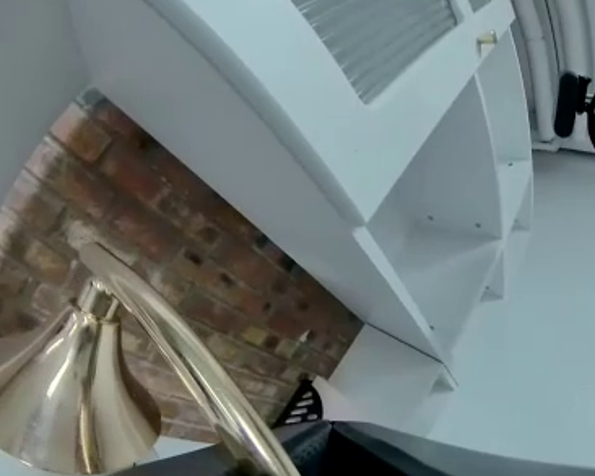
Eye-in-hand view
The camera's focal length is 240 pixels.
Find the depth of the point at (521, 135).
Approximately 52.3 centimeters.
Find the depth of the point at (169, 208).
Approximately 40.5 centimeters.
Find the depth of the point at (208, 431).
Approximately 47.0 centimeters.
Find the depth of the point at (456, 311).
Approximately 44.3 centimeters.
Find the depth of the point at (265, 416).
Approximately 56.1 centimeters.
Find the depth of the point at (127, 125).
Approximately 35.2 centimeters.
